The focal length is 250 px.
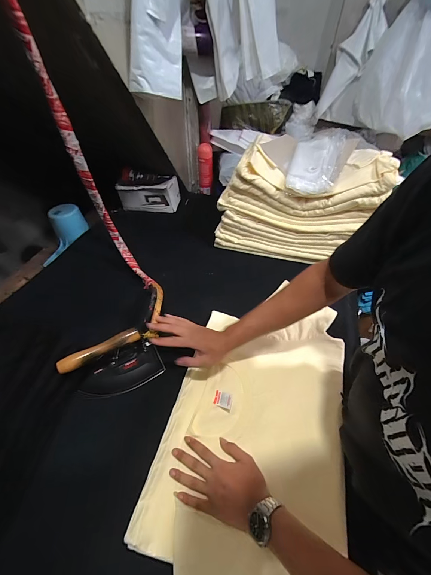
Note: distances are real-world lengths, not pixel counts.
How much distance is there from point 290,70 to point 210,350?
1357mm

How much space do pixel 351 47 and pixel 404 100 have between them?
0.978 ft

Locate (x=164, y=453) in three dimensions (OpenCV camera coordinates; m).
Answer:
(-0.099, 0.326, 0.500)

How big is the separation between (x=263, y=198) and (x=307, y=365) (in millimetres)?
516

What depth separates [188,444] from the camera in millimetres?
510

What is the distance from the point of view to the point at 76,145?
0.59m

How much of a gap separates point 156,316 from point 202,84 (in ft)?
2.67

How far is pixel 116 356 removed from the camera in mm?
603

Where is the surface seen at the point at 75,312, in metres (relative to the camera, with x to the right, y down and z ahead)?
(-0.566, 0.099, 1.032)

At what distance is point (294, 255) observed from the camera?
892mm

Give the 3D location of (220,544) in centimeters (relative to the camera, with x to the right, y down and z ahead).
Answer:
(0.9, 41.3, 41.0)

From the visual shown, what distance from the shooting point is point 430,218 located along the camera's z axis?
0.88 m

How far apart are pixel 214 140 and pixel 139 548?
4.156 ft

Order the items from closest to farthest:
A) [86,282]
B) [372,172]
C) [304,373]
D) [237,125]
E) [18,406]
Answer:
[18,406] → [304,373] → [372,172] → [86,282] → [237,125]

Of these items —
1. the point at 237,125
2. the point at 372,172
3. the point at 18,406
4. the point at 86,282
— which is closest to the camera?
the point at 18,406

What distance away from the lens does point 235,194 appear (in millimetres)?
826

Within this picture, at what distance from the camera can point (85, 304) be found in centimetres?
103.5

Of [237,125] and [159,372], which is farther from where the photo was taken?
[237,125]

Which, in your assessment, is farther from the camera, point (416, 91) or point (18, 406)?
point (416, 91)

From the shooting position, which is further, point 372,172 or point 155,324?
point 372,172

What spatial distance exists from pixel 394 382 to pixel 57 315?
1103 millimetres

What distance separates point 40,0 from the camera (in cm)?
51.1

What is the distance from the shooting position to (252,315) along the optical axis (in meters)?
0.56
